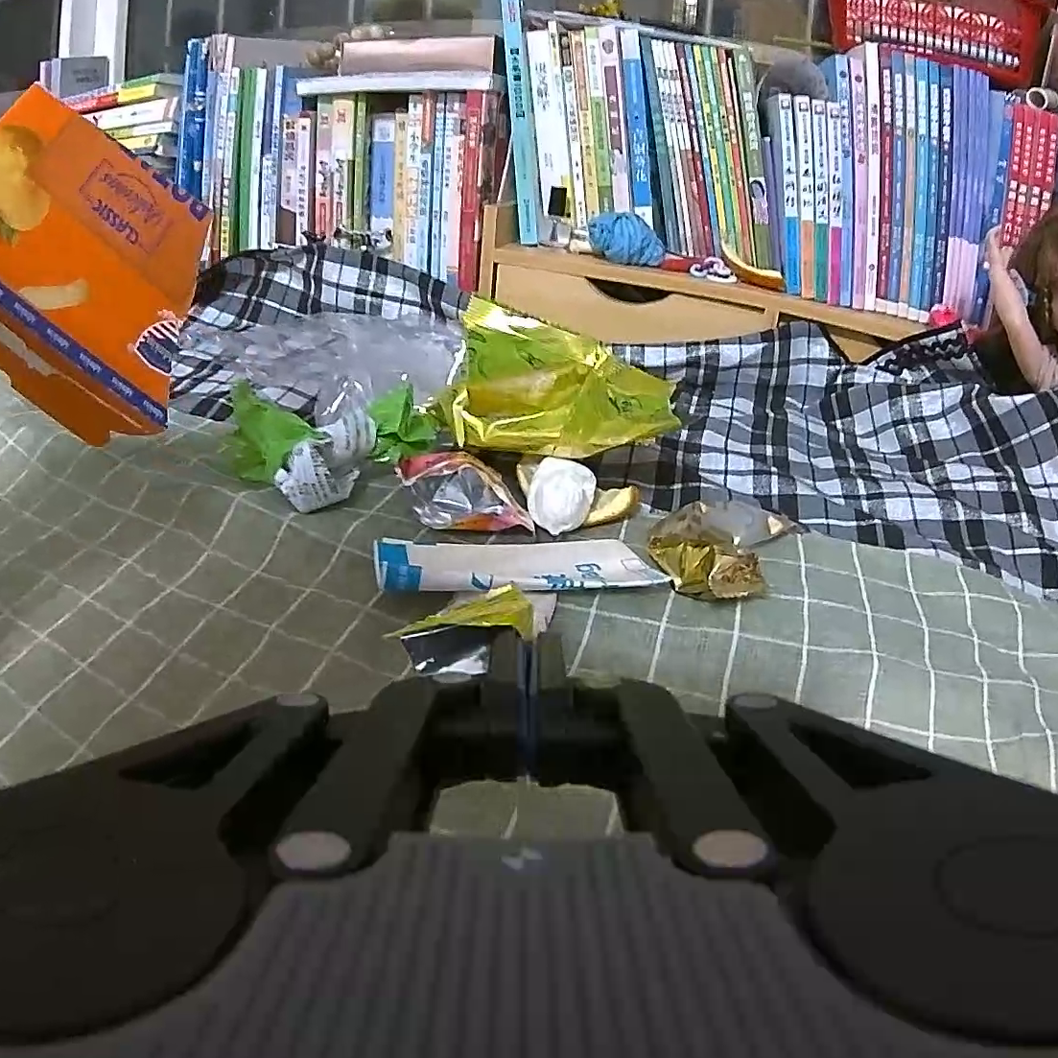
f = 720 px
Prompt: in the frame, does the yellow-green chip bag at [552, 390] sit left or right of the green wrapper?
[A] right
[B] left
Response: [A]

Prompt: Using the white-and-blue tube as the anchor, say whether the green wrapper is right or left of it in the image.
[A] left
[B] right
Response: [A]

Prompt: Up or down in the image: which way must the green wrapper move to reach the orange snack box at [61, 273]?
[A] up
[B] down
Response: [A]

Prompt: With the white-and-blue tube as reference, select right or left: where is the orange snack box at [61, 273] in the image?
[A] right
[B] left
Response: [B]

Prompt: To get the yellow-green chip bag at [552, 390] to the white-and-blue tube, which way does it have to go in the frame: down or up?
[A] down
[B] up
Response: [A]

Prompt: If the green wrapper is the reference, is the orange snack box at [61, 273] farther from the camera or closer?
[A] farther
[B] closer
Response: [B]

